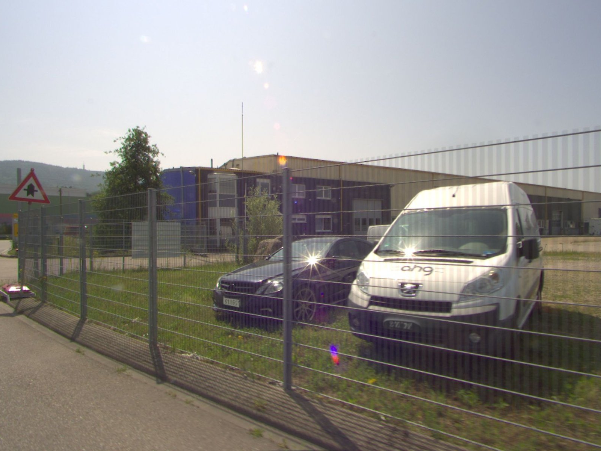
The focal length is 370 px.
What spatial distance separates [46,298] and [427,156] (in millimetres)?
8889

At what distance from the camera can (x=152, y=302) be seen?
796 centimetres

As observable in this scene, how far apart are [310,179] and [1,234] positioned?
50190mm

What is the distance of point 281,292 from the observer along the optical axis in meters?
5.68

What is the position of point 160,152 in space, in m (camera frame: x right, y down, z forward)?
(-12.27, -6.19, 32.62)

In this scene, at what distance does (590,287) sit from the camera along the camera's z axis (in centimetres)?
980

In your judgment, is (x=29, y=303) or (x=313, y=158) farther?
(x=313, y=158)

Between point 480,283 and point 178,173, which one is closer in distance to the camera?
point 480,283

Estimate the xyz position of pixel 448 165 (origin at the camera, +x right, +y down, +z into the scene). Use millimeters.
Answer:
(1066, -415, 2663)

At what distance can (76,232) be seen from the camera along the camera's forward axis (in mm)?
6899

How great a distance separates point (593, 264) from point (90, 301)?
779 inches

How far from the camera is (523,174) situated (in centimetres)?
240

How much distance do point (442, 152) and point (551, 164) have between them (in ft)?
2.24

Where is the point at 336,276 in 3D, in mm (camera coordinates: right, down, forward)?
(306, 412, 3115)

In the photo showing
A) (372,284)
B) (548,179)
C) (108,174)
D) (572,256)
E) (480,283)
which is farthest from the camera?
(108,174)

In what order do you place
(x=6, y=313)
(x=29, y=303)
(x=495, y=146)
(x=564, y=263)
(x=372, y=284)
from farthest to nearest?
1. (x=564, y=263)
2. (x=29, y=303)
3. (x=6, y=313)
4. (x=372, y=284)
5. (x=495, y=146)

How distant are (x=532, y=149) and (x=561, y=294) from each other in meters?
8.38

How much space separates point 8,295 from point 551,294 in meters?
12.9

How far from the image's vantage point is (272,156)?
34.9 m

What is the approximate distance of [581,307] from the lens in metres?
7.16

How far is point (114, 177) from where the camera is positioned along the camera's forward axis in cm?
3043

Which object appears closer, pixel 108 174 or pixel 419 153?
pixel 419 153

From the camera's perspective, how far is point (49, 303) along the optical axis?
7.98 meters
